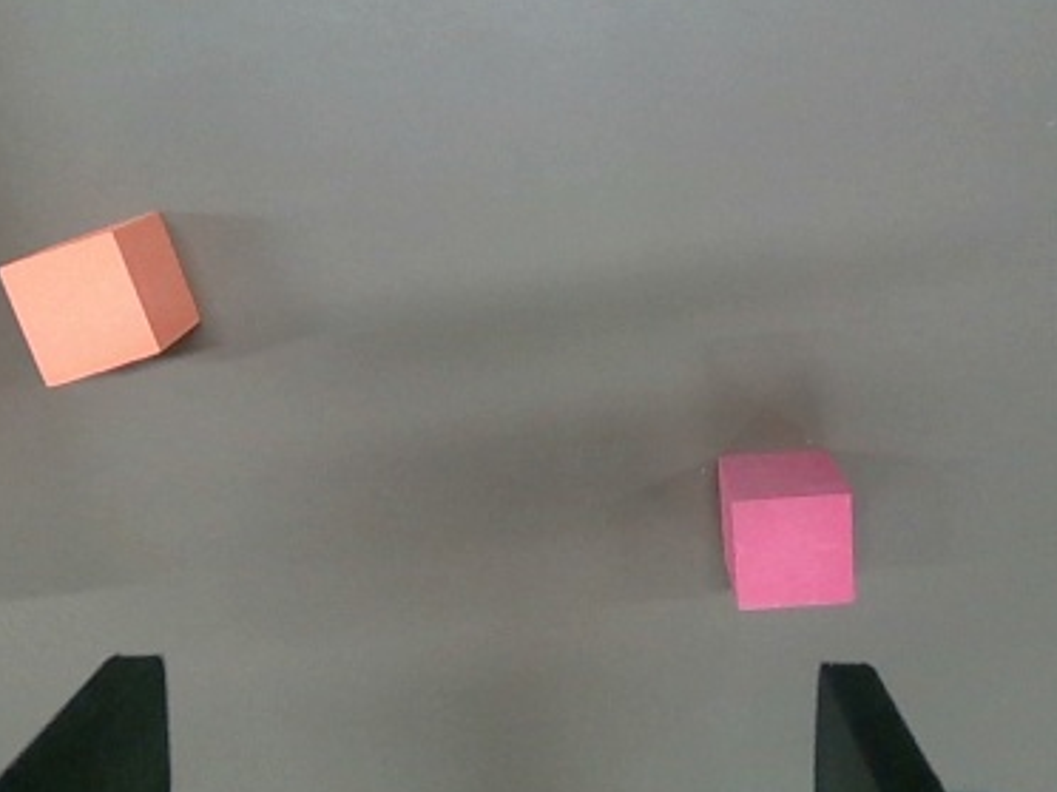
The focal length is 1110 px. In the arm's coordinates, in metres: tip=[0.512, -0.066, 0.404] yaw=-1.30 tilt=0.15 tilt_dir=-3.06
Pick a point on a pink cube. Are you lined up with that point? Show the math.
Pink cube: at (788, 501)
Going straight down, the gripper lands at: (567, 204)
Gap right in the image: about 0.105 m
Gap up in the image: about -0.135 m
Image right, in the arm's axes = (cos(yaw), sin(yaw)) = (cos(-1.30), sin(-1.30)) = (0.267, -0.964)
Image up, in the arm's axes = (-sin(yaw), cos(yaw)) = (0.964, 0.267)
Move = gap right * image right + gap up * image up = 0.105 * (0.267, -0.964) + (-0.135) * (0.964, 0.267) = (-0.102, -0.137) m
Goal = tip + move = (0.512, -0.066) + (-0.102, -0.137) = (0.410, -0.203) m
Length of the move = sqrt((-0.102)^2 + (-0.137)^2) = 0.171 m
Lined up (within 0.02 m)? 0.171 >= 0.02, so no
